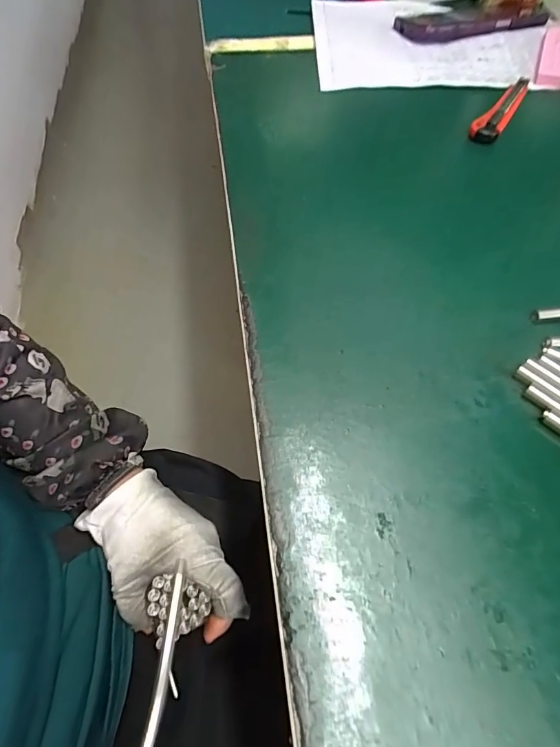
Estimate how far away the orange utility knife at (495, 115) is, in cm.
39.0
